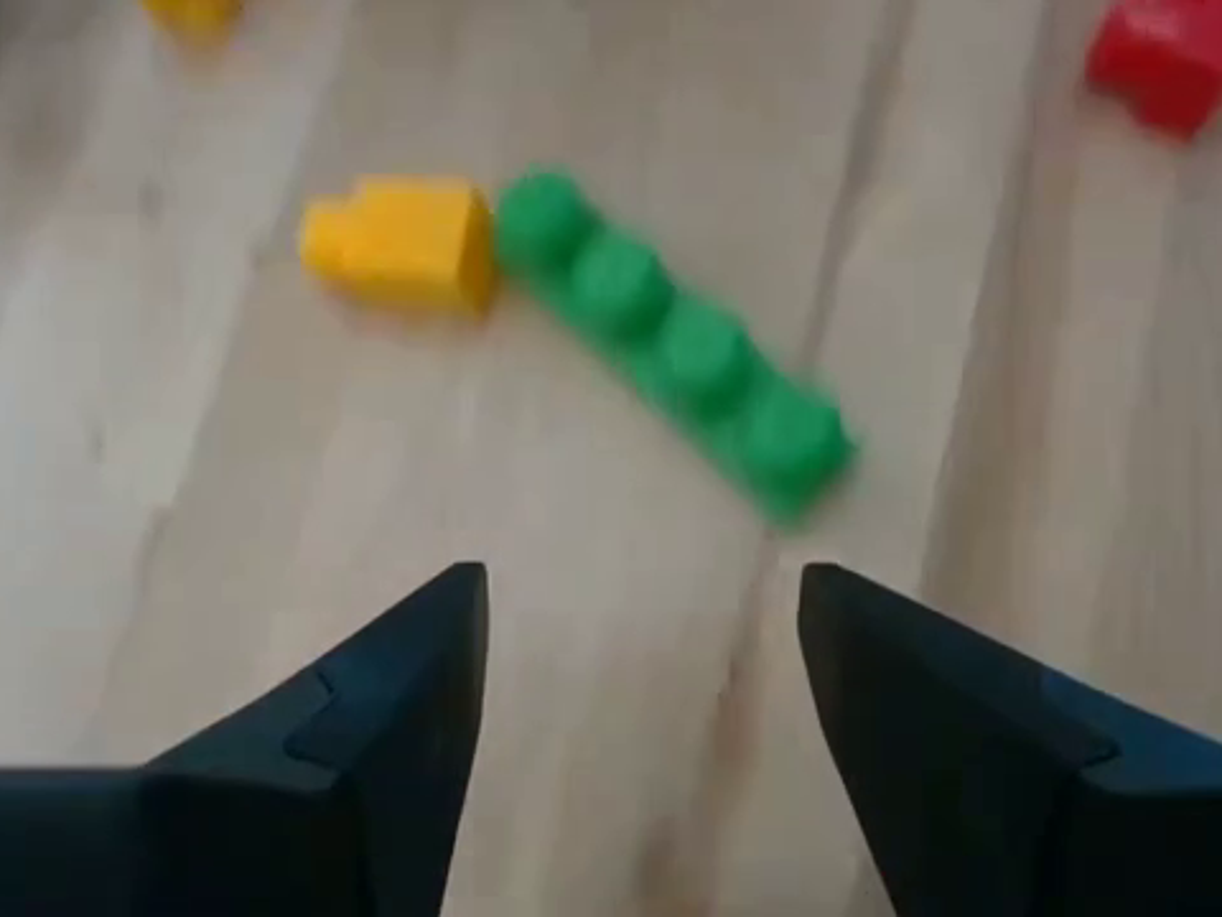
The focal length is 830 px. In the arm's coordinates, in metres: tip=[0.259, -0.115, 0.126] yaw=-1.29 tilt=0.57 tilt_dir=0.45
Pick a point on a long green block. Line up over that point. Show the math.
Long green block: at (670, 345)
Going straight down, the gripper lands at: (649, 629)
Error right in the image ≈ 0.008 m
Error up in the image ≈ 0.076 m
Image right, in the arm's axes = (cos(yaw), sin(yaw)) = (cos(-1.29), sin(-1.29)) = (0.277, -0.961)
Image up, in the arm's axes = (-sin(yaw), cos(yaw)) = (0.961, 0.277)
Move = error right × image right + error up × image up = 0.008 × (0.277, -0.961) + 0.076 × (0.961, 0.277) = (0.075, 0.013) m
Target = tip + move = (0.259, -0.115) + (0.075, 0.013) = (0.334, -0.102) m
Length of the move = √(0.075² + 0.013²) = 0.076 m
Lined up already (within 0.02 m)? 0.076 ≥ 0.02, so no
